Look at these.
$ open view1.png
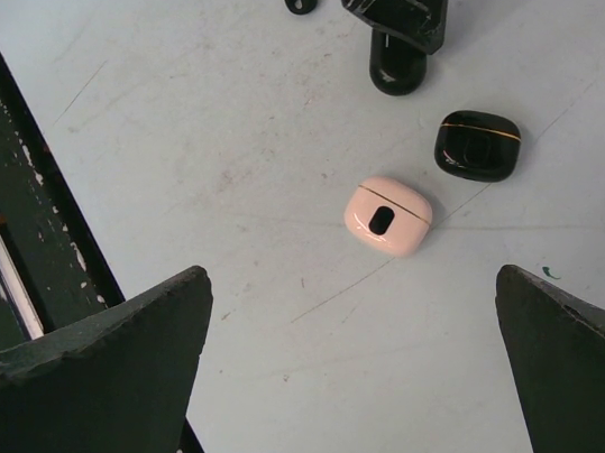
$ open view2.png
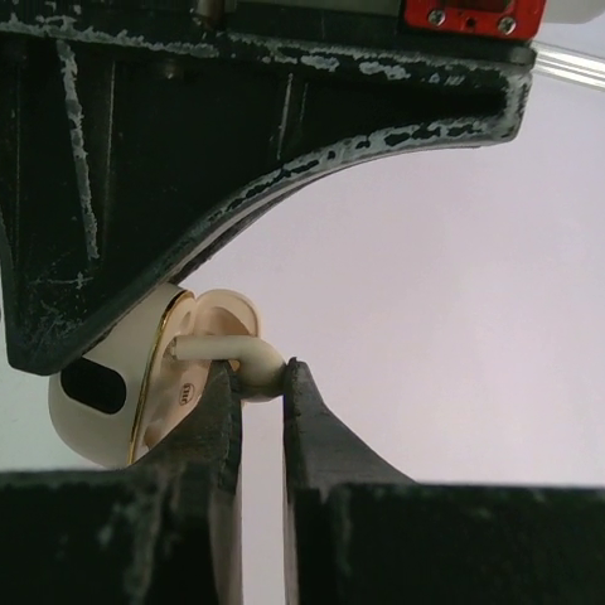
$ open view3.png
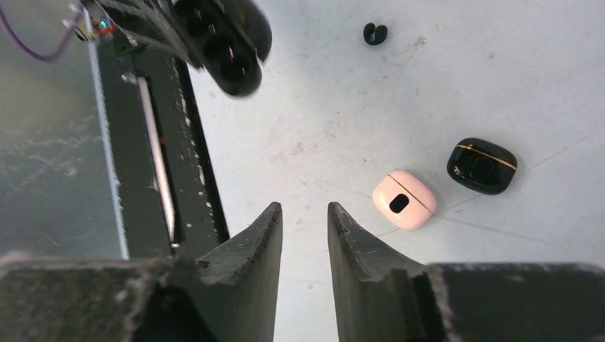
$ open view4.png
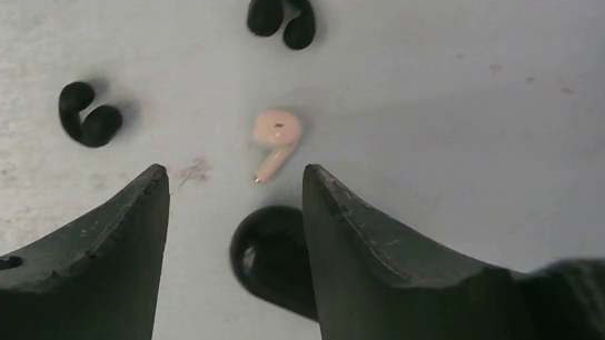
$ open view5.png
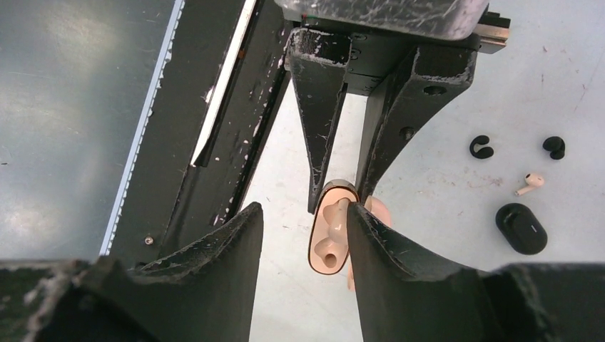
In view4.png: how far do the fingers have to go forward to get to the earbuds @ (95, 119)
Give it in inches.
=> 1.3 inches
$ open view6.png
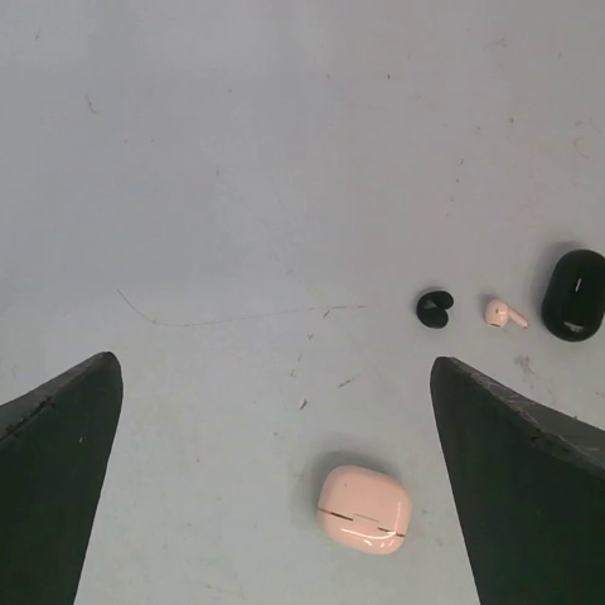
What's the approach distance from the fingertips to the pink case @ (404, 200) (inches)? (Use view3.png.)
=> 2.9 inches
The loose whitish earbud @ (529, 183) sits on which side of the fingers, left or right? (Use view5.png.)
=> Right
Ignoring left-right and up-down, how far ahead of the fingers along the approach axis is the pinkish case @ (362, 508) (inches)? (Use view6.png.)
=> 1.0 inches
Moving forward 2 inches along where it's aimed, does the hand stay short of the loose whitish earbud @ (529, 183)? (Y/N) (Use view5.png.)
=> Y
